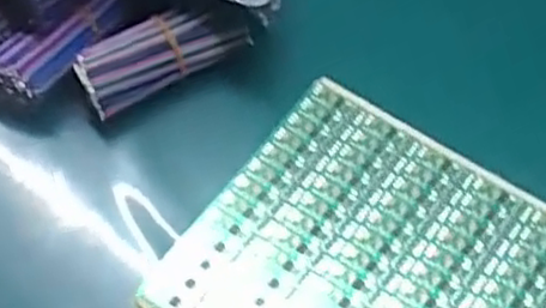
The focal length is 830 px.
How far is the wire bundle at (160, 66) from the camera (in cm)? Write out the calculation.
Opposite edges: (91, 104), (246, 24)
Physical span: about 10.0 cm
Span in the image = sqrt((246 - 91)^2 + (104 - 24)^2) = 174 px
Depth = focal length * physical span / span in the image = 830 * 10.0 / 174 = 47.7 cm
